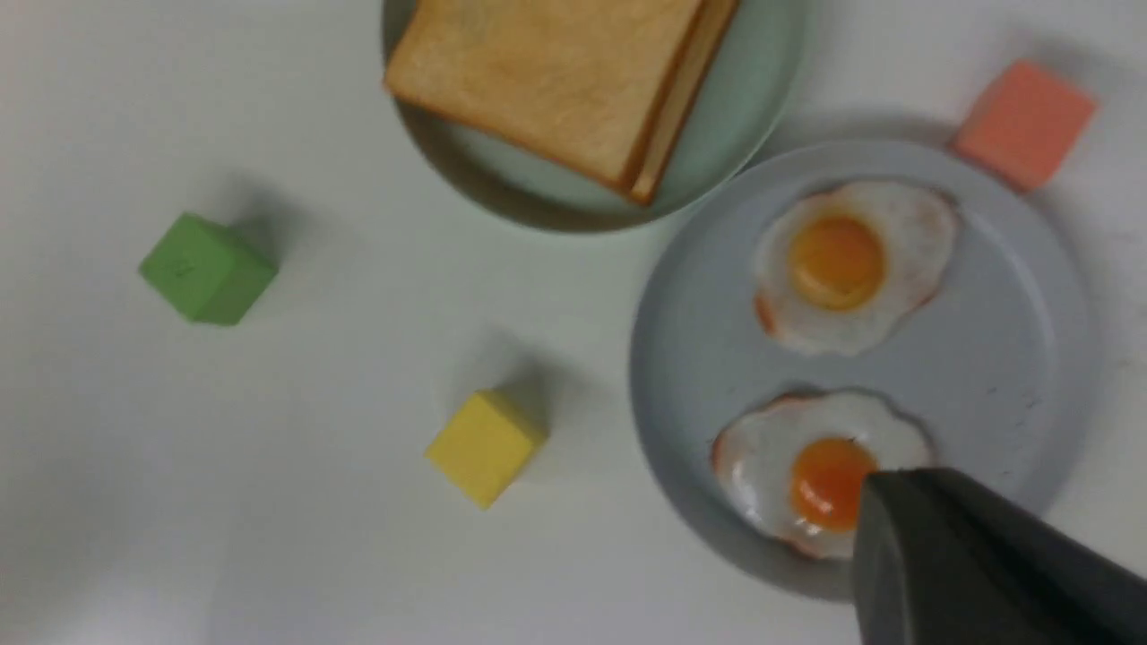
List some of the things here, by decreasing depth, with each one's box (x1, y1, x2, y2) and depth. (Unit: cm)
green plate: [382, 0, 809, 232]; 36.2 cm
green cube: [139, 213, 277, 325]; 35.4 cm
fried egg: [711, 391, 934, 559]; 34.9 cm
toast bread slice: [629, 0, 739, 206]; 34.7 cm
gray plate: [630, 141, 1098, 598]; 34.6 cm
fried egg: [753, 181, 960, 356]; 34.6 cm
yellow cube: [425, 390, 547, 510]; 33.5 cm
toast bread slice: [384, 0, 706, 195]; 32.5 cm
red cube: [952, 59, 1097, 191]; 31.8 cm

